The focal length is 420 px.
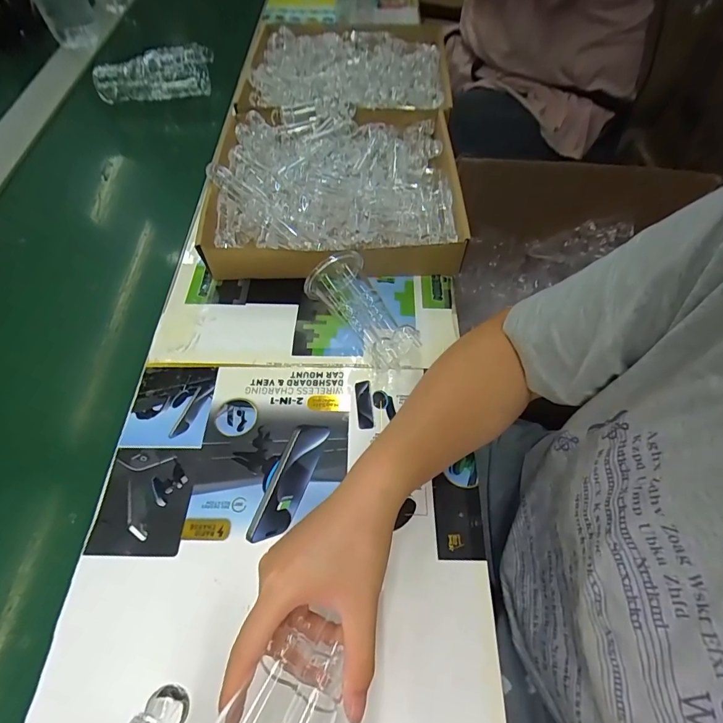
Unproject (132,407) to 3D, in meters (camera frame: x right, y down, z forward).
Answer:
(-0.231, 0.046, 0.423)

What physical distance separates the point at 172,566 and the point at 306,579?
16.8 centimetres

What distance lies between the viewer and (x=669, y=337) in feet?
0.823

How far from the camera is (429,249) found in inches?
18.33

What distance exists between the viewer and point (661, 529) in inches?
9.67

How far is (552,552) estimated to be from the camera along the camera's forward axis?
1.200ft

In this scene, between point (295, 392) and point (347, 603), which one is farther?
point (295, 392)

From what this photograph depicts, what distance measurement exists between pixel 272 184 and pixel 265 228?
0.158 feet

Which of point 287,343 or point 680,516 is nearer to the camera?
point 680,516

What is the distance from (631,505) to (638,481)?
0.016 meters

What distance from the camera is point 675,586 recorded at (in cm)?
24.1

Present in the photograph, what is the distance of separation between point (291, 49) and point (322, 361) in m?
0.583

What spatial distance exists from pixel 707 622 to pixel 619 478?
0.085 meters

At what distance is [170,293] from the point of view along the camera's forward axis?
505 mm

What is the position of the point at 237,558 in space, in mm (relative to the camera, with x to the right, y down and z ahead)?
(-103, 164, 349)

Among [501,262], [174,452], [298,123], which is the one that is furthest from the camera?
[501,262]

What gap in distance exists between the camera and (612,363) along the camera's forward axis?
29.2 cm

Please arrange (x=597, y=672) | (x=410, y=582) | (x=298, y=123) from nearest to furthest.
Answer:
(x=597, y=672), (x=410, y=582), (x=298, y=123)

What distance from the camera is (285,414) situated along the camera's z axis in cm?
41.8

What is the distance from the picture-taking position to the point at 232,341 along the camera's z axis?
0.460 metres

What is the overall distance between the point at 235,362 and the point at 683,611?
40.6 cm

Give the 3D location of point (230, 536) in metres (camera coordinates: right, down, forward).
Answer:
(-0.112, 0.149, 0.357)
